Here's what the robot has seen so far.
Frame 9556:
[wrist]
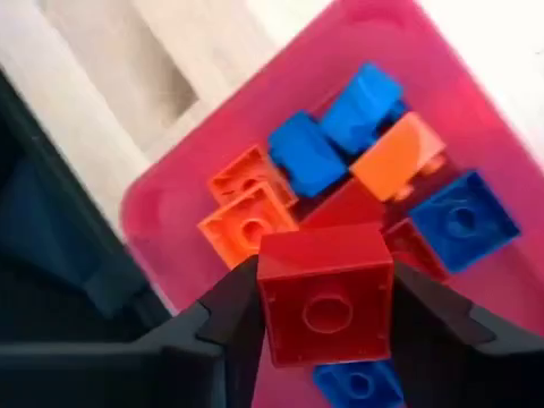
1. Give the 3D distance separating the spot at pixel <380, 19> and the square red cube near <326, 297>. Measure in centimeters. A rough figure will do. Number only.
13
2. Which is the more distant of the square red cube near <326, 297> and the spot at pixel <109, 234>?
spot at pixel <109, 234>
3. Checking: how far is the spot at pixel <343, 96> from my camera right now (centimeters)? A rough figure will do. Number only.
14
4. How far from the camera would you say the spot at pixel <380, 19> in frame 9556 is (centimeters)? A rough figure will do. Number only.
16
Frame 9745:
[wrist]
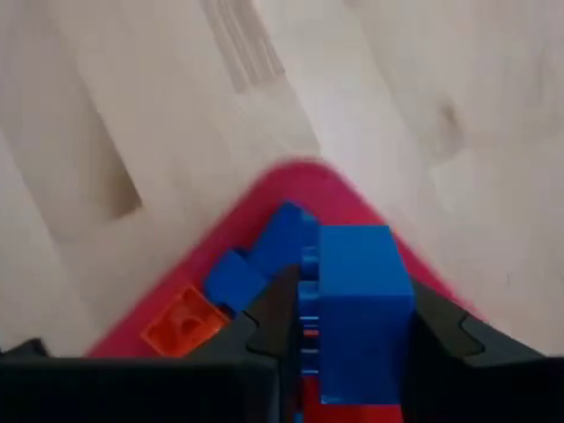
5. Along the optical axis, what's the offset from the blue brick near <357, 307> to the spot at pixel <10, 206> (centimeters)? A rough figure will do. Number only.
12
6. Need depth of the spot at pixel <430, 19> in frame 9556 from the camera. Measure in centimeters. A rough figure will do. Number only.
16
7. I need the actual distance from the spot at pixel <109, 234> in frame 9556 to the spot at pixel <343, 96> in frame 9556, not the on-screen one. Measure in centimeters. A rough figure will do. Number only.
16
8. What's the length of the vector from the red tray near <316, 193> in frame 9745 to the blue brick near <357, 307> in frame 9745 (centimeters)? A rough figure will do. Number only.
12
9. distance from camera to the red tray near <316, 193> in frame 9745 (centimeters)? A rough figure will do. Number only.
20
